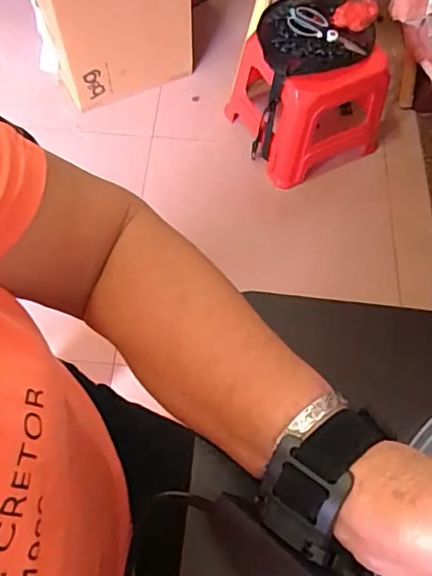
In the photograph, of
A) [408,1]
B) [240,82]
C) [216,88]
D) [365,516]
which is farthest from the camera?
[216,88]

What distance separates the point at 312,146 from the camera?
4.003ft

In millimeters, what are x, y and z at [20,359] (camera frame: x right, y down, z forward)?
(-93, 33, 260)

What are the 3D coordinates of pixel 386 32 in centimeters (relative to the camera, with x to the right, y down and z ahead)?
(50.6, -75.4, 153.3)

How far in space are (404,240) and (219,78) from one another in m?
0.687

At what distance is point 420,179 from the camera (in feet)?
4.382

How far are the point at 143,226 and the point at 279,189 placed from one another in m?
1.045

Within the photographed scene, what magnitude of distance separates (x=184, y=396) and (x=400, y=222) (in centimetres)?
110.6

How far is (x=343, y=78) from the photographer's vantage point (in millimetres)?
1129

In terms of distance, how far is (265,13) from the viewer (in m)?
1.179

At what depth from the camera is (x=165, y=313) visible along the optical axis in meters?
0.307

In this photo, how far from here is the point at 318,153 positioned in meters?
1.261

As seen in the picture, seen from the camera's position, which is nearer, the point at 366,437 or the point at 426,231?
the point at 366,437

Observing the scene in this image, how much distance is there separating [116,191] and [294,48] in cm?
97.8

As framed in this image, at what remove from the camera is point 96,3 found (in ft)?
3.890

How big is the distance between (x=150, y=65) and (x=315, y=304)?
120.1 centimetres

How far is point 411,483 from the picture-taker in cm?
23.1

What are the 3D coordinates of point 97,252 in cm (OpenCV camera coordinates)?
(-7.3, -2.2, 32.9)

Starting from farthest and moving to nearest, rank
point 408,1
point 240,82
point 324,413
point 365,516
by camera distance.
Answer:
point 240,82
point 408,1
point 324,413
point 365,516

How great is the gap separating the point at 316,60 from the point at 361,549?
3.545 ft

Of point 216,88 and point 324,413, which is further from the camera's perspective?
point 216,88

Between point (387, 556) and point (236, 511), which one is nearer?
point (387, 556)

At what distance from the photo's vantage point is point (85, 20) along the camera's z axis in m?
1.200
